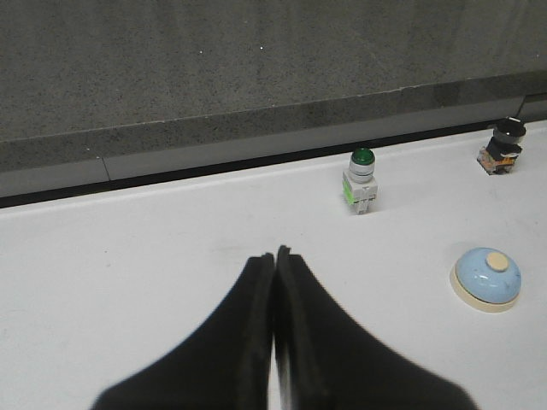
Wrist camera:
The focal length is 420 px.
Prompt: In terms of depth, which comes first from the camera: the point at (235, 289) or the point at (57, 316)?
Response: The point at (235, 289)

Prompt: Depth check: which is nearer the camera, the point at (7, 355) or the point at (195, 14)?
Response: The point at (7, 355)

Prompt: What's the distance to the point at (104, 94) from the camera position? Give it in mm.
Response: 516 mm

Prompt: depth of the point at (385, 79)
Give it in mm.
Response: 539 mm

Prompt: What's the distance to the point at (348, 98) from the camera position? Give it in mm.
Response: 512 mm

Prompt: I need the actual distance from the point at (235, 289) to the point at (57, 316), not the on-screen one. Give it in mm.
Response: 382 mm

